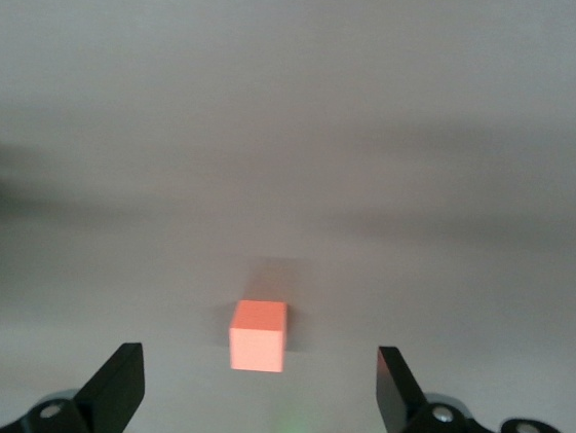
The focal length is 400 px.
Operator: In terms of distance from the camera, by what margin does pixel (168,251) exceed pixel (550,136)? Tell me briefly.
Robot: Looks like 90 mm.
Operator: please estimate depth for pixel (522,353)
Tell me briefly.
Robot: Roughly 531 mm.
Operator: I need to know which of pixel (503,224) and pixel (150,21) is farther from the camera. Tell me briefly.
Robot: Pixel (503,224).
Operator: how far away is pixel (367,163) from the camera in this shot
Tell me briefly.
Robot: About 439 mm from the camera.
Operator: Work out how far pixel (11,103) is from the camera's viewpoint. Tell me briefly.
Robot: It's about 438 mm away.
